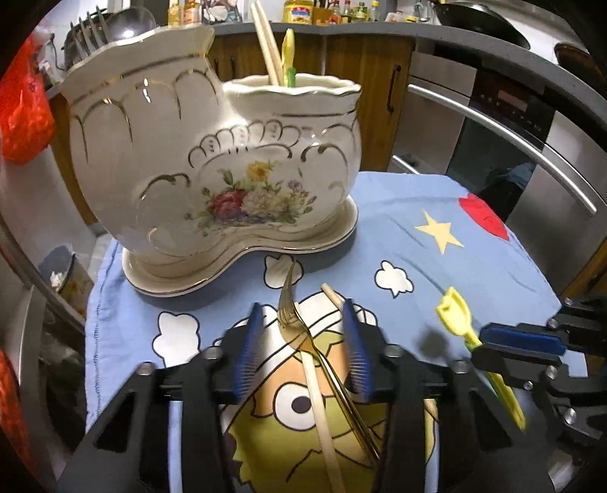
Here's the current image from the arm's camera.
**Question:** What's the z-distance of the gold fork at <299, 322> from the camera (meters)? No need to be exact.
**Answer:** 0.14 meters

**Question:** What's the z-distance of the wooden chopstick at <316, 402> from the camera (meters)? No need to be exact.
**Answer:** 0.11 meters

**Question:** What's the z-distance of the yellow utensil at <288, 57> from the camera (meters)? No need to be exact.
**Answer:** 0.12 meters

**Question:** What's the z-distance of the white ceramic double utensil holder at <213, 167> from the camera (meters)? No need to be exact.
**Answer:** 0.09 meters

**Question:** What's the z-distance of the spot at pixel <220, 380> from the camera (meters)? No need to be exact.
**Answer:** 0.07 meters

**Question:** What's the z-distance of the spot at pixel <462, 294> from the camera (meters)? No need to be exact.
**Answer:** 0.16 meters

